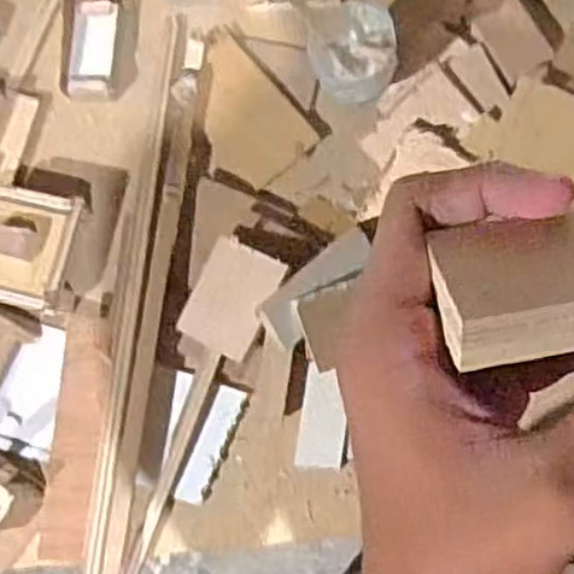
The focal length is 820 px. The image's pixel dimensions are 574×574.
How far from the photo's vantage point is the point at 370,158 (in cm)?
68.2

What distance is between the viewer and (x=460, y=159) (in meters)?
0.66

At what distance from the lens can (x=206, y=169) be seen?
70.9cm

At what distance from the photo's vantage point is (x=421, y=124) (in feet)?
2.20

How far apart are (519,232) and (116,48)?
0.58 meters

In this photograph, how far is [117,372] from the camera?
0.69m

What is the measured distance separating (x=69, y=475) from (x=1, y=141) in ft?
0.97

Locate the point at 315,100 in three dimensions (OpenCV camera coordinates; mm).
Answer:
(24, -156, 701)

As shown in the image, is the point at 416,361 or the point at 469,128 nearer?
the point at 416,361

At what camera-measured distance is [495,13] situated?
0.67 m

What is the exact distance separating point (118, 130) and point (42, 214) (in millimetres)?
104

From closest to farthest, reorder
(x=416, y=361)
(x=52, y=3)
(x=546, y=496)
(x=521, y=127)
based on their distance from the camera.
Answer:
(x=546, y=496)
(x=416, y=361)
(x=521, y=127)
(x=52, y=3)

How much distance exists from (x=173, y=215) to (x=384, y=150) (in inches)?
7.22

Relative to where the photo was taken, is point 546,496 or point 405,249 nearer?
point 546,496

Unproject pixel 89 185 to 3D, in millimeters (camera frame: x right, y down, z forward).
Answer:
(-170, -88, 730)

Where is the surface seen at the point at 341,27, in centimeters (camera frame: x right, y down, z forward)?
(4.4, -20.3, 65.6)

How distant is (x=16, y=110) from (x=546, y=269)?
24.49 inches

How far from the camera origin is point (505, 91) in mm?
659

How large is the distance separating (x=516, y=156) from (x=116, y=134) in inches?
13.50

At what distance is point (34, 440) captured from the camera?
2.332ft

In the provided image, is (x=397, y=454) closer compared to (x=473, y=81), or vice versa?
(x=397, y=454)

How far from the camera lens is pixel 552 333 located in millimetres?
210

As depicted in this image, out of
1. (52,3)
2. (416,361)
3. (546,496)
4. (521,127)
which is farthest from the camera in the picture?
(52,3)
